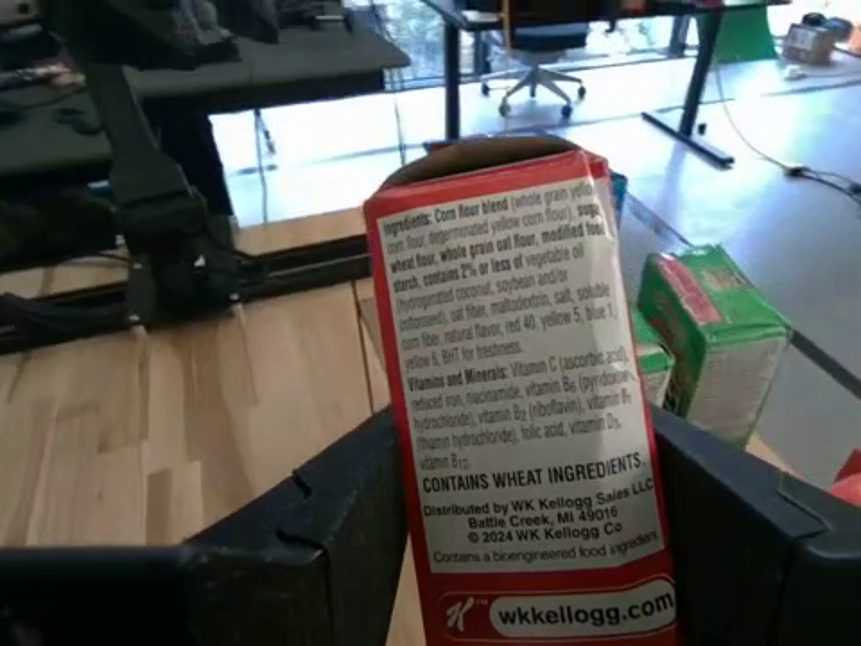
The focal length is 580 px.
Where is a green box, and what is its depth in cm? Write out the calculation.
Location: (660, 359)
Edges: (643, 316), (664, 399)
Size in the image = sqrt((664 - 643)^2 + (399 - 316)^2) = 86 px
Real size ≈ 3.7 cm
Distance = focal length * real size / size in the image = 580 * 3.7 / 86 = 25.0 cm
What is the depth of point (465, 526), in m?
0.086
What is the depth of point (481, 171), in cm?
8.9
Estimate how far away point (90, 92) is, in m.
0.580
